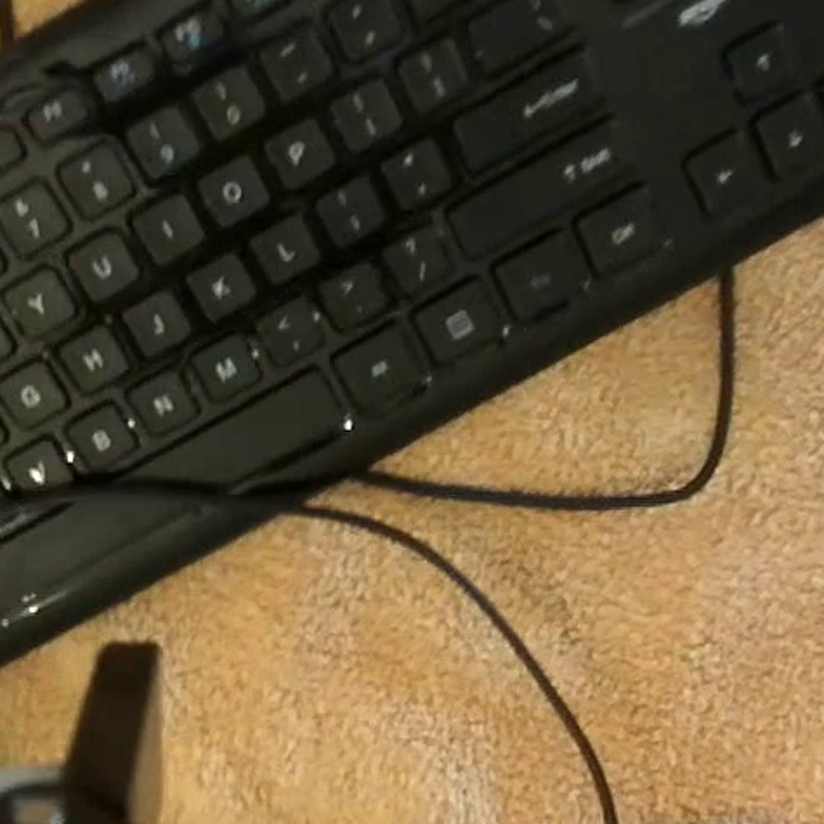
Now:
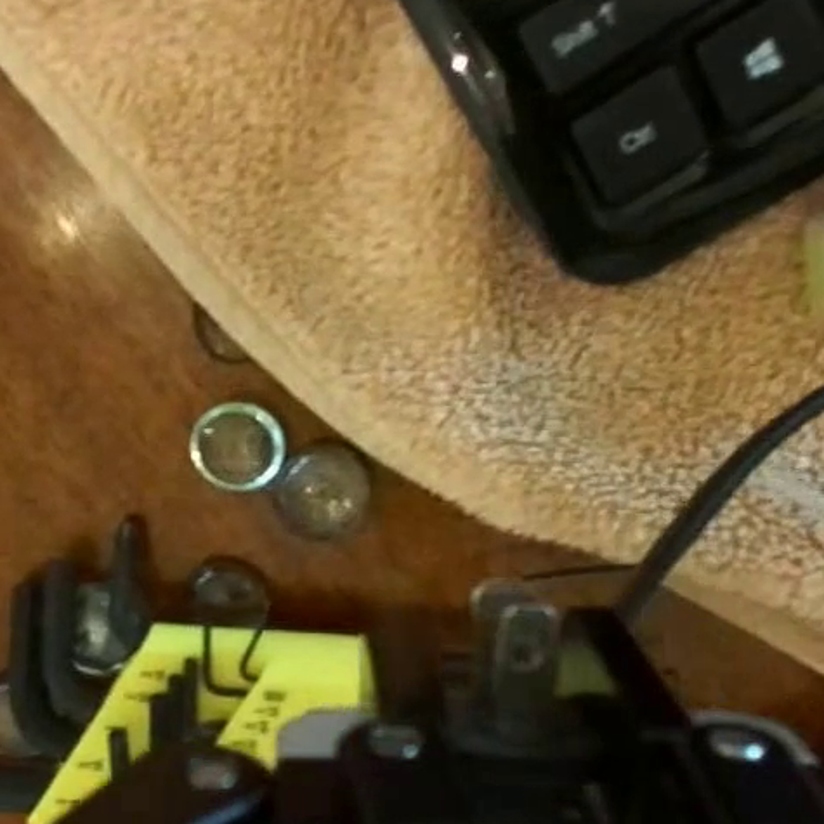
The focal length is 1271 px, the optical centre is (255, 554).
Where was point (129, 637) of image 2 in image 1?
out of view
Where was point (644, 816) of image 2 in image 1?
on the gripper
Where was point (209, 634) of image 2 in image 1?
out of view
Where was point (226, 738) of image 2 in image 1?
out of view
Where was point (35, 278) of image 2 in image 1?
out of view
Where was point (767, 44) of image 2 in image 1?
out of view
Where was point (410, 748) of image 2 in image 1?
on the gripper
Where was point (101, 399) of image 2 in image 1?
out of view
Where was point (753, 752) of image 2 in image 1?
on the gripper
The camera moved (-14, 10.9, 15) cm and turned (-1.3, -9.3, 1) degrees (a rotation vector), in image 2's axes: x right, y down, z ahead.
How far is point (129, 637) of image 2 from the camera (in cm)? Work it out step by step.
In image 1: out of view, so can't triangulate
Depth by eye ≈ 27.0 cm
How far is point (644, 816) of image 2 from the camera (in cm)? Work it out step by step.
In image 1: it moves with the camera, so can't triangulate
Depth by eye ≈ 13.6 cm
